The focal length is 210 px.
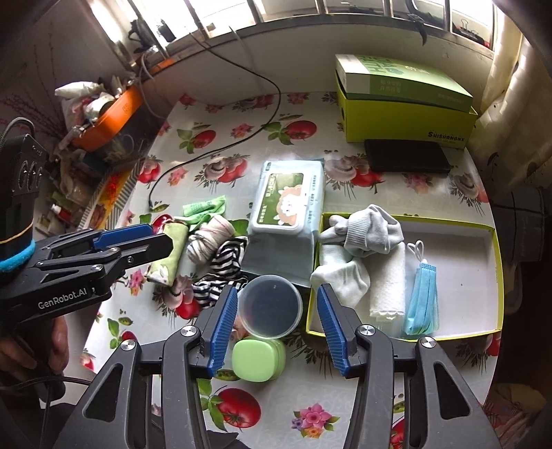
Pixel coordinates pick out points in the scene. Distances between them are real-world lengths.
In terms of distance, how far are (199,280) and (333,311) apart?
265 mm

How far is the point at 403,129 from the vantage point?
30.1cm

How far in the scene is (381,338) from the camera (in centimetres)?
7.1

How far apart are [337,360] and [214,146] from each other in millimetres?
490

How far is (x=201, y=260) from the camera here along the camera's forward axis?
0.301 metres

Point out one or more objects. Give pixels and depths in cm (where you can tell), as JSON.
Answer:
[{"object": "blue face mask", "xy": [422, 300], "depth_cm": 19.1}, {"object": "pale sock", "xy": [341, 276], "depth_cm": 21.9}, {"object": "clear round lid", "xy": [270, 305]}, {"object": "yellow-rimmed tray", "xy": [496, 255]}, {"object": "white folded cloth", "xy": [388, 283], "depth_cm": 21.8}, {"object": "green case", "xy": [258, 359], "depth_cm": 19.4}]

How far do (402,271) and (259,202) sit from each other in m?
0.199

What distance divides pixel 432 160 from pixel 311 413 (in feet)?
1.449

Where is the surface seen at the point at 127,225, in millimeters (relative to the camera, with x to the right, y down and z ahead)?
(-356, -22, 421)

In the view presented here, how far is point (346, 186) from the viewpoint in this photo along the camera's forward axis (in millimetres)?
322

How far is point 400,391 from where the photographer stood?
17.8 cm

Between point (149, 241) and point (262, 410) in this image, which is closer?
point (149, 241)

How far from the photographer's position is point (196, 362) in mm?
67

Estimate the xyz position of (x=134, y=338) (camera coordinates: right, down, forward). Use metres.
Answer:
(-0.272, 0.200, 0.306)

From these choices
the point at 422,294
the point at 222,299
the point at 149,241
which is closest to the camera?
the point at 222,299

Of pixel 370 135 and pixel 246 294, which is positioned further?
pixel 370 135

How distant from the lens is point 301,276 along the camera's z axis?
253mm

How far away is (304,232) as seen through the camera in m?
0.239
